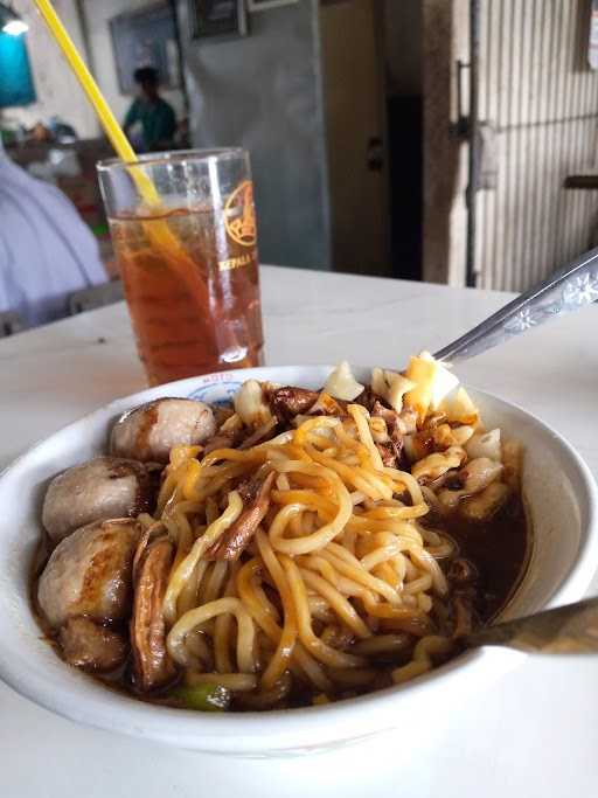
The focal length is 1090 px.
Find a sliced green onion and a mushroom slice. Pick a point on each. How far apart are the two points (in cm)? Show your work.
Sliced green onion: pixel (202, 696), depth ≈ 29.9 cm
Mushroom slice: pixel (151, 617), depth ≈ 31.7 cm
Difference across the image ≈ 2.5 cm
Depth difference = 31.7 - 29.9 = 1.8 cm
Distance = sqrt(difference across the image^2 + depth difference^2) = sqrt(2.5^2 + 1.8^2) = 3.1 cm
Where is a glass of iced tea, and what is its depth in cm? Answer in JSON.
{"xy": [187, 258], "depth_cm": 47.3}
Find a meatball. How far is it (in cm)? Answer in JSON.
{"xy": [97, 494], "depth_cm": 35.3}
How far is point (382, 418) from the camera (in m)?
0.38
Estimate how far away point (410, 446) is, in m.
0.38
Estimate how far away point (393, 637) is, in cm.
31.4
